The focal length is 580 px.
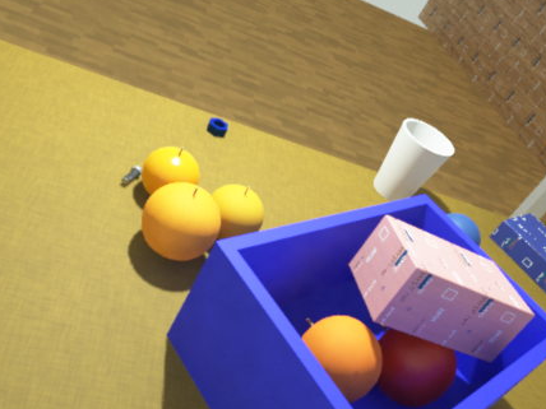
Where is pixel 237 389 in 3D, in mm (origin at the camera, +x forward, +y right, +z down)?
(448, -27, 140)

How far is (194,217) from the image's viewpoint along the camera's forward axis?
540mm

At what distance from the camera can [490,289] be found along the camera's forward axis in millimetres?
515

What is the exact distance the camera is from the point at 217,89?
265.4 centimetres

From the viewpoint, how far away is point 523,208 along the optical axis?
2.233 m

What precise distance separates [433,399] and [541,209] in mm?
1906

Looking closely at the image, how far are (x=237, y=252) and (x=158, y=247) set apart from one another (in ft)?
0.431

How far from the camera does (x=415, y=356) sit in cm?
52.0

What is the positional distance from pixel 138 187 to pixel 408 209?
0.295 meters

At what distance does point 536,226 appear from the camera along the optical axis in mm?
916

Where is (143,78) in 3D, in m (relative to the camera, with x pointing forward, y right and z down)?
(2.447, -0.556, -0.542)

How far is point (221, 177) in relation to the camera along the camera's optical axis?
0.717 m

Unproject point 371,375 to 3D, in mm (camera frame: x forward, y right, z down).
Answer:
(492, 82, 142)

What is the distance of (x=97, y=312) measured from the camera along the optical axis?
0.498m

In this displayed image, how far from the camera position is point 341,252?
23.15 inches

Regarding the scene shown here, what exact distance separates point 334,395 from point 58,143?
0.420 metres

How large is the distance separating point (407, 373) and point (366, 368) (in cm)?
5.4
